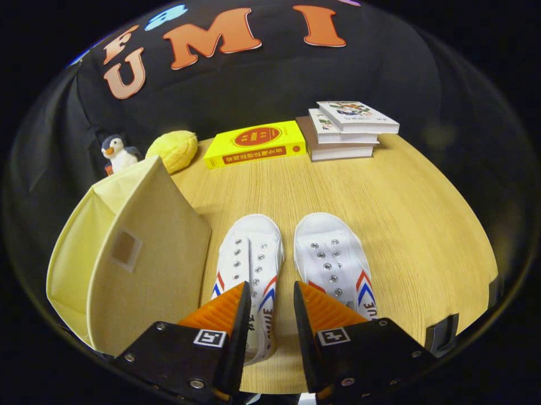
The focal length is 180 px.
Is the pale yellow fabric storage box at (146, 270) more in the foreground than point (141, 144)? Yes.
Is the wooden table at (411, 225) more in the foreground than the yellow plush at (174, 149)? Yes.
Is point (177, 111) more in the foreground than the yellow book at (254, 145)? No.
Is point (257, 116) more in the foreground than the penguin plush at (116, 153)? No.
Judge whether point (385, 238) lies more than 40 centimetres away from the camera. No.
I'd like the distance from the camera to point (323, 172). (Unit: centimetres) 39.1 centimetres.
